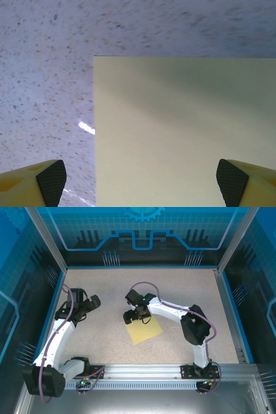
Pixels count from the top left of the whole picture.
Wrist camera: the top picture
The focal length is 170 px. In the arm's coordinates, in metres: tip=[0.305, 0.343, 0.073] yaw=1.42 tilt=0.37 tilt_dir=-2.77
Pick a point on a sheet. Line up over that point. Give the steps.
Sheet: at (185, 129)
Going straight down, the gripper lands at: (153, 132)
Offset right in the image: about 0.028 m
Offset up in the image: about 0.004 m
Image right, in the arm's axes = (cos(yaw), sin(yaw)) = (cos(1.42), sin(1.42)) = (0.150, 0.989)
Image up, in the arm's axes = (-sin(yaw), cos(yaw)) = (-0.989, 0.150)
Move = offset right * image right + offset up * image up = 0.028 * (0.150, 0.989) + 0.004 * (-0.989, 0.150) = (0.000, 0.028) m
Goal = tip + move = (0.305, 0.343) + (0.000, 0.028) = (0.305, 0.371) m
Distance to move = sqrt(0.000^2 + 0.028^2) = 0.028 m
Lined up to begin with (within 0.02 m)? 0.028 >= 0.02, so no
